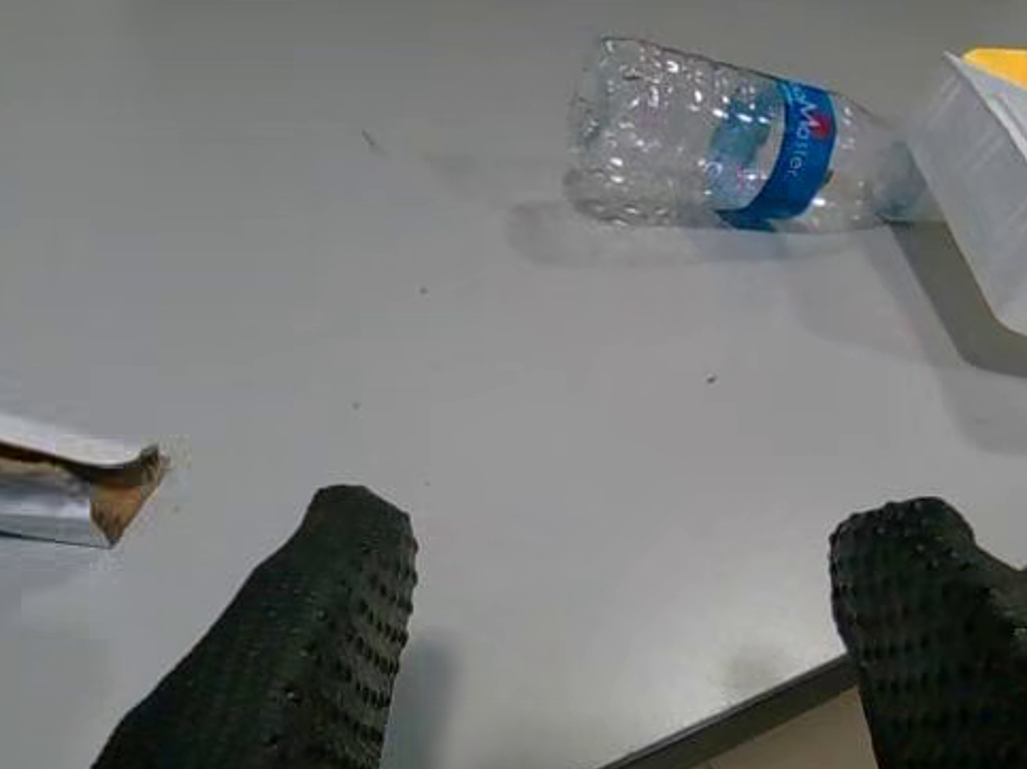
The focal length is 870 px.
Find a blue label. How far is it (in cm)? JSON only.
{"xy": [795, 180], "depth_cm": 30.9}
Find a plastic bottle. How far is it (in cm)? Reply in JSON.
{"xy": [682, 137], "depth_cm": 30.0}
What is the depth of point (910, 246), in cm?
33.6
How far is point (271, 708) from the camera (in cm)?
6.4
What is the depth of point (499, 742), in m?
0.145
